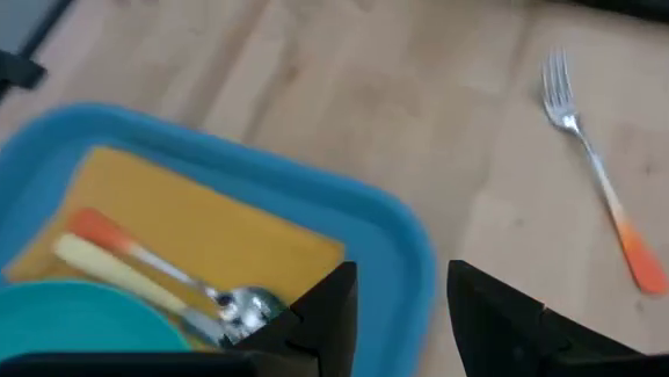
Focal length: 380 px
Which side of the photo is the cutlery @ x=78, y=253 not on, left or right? right
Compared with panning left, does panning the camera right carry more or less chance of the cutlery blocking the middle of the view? less
